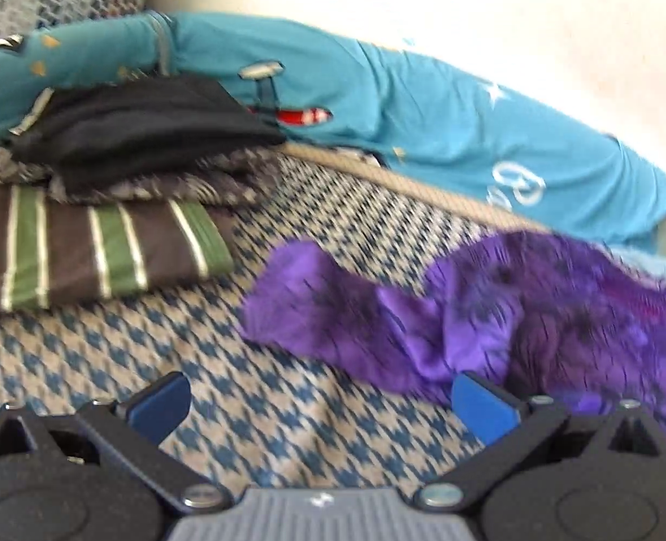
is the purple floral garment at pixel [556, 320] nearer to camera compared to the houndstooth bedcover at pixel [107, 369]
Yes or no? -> no
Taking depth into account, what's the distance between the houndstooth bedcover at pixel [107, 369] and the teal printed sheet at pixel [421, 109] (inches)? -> It's about 18.9 in.
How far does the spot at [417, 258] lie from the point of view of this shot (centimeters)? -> Somewhere near 41.1 cm.
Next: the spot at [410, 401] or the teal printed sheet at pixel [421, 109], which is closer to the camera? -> The spot at [410, 401] is nearer.
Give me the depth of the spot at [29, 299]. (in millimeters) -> Looks like 225 mm.
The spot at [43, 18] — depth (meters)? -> 0.375 m or so.
